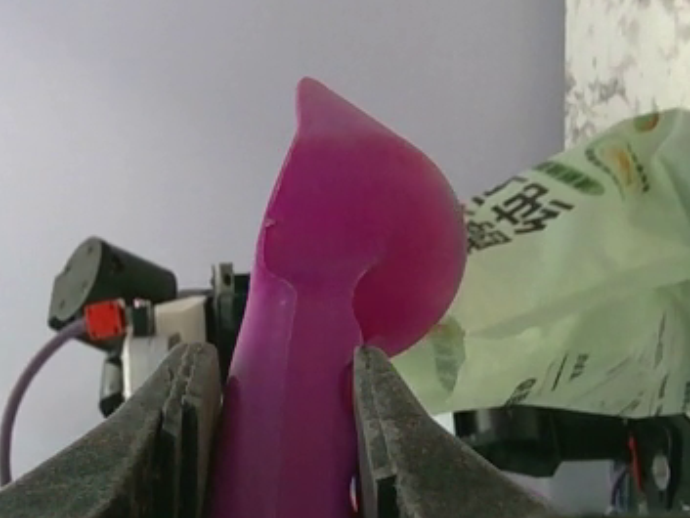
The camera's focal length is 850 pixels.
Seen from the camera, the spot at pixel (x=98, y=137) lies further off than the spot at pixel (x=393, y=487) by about 87.2 centimeters.
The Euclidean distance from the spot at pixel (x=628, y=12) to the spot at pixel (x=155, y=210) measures 54.8 centimeters.
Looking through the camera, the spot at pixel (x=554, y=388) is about 35.5 centimeters away.
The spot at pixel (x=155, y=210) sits 97.4 centimeters from the camera.
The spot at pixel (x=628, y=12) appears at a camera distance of 70.1 centimeters.
